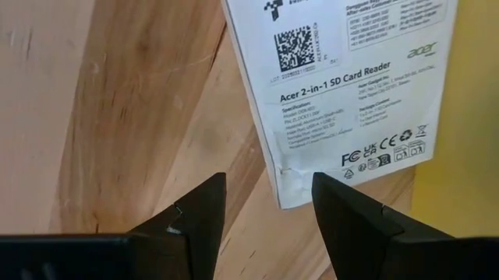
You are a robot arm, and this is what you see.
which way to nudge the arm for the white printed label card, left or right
Right, judging by the image.
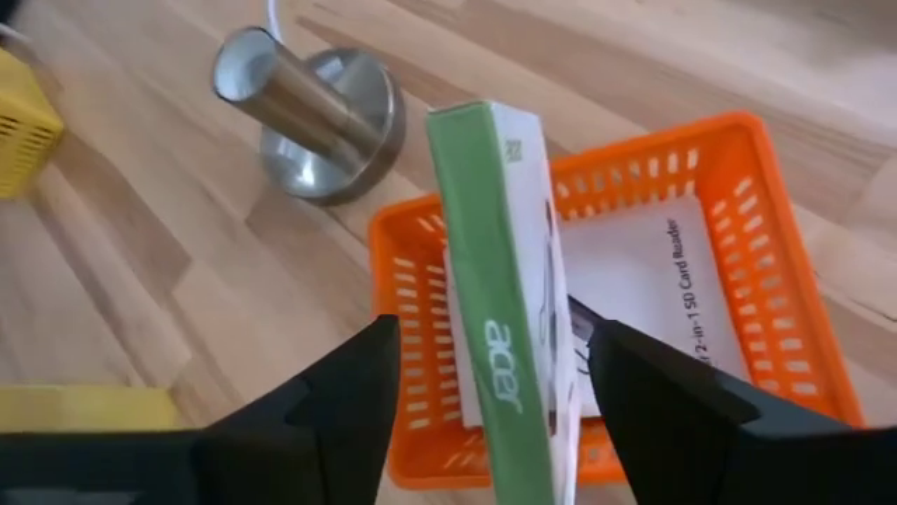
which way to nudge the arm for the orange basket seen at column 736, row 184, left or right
Right, judging by the image.
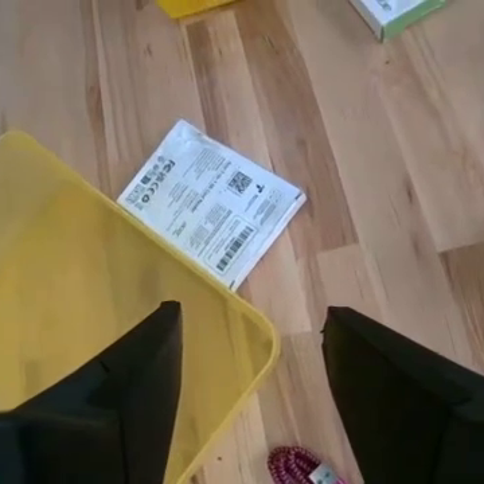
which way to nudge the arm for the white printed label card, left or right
Left, judging by the image.
